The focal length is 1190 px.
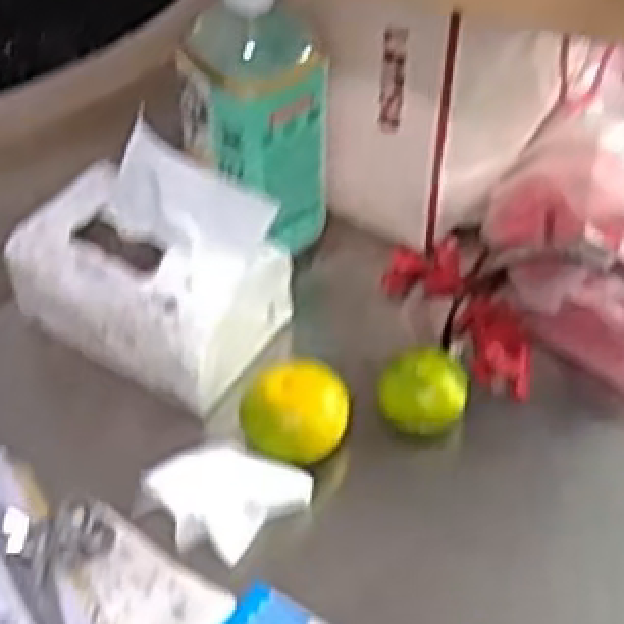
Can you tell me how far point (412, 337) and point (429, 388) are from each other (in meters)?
0.089

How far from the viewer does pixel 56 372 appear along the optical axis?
31.38 inches

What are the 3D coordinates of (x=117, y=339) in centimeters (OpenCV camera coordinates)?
(-11.7, 1.6, 74.2)

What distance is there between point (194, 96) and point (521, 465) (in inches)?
12.05

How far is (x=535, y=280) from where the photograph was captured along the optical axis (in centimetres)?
77.4

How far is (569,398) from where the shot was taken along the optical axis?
0.765 metres

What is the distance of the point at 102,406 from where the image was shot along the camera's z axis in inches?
31.18

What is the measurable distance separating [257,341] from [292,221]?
9.0 cm

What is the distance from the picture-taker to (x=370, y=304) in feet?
2.740

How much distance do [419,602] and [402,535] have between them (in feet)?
0.144

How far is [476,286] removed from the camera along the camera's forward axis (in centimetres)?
80.4

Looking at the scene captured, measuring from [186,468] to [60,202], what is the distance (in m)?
0.187

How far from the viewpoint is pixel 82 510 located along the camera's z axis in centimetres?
69.6

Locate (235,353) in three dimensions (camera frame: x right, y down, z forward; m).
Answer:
(-0.047, 0.025, 0.758)

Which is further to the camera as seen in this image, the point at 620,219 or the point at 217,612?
the point at 620,219

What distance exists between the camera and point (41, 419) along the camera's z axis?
79.1cm

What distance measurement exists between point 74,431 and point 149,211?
0.162m

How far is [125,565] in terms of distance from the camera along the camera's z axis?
70.1cm

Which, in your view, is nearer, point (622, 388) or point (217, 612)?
point (217, 612)

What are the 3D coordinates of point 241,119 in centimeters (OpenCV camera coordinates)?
(-4.3, -11.8, 72.6)
